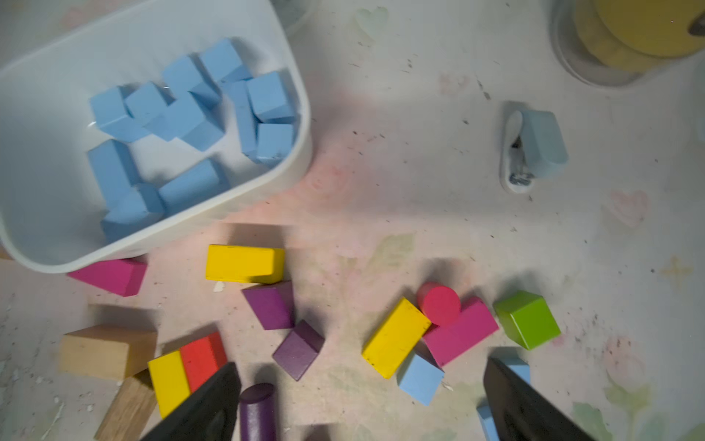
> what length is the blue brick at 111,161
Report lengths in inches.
2.2 inches
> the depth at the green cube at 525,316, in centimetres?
19.8 centimetres
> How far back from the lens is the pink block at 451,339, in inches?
8.3 inches
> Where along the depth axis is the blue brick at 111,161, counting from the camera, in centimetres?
23.8 centimetres
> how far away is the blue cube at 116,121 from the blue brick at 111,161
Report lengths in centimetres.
3.6 centimetres
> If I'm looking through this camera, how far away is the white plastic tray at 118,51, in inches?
8.6 inches
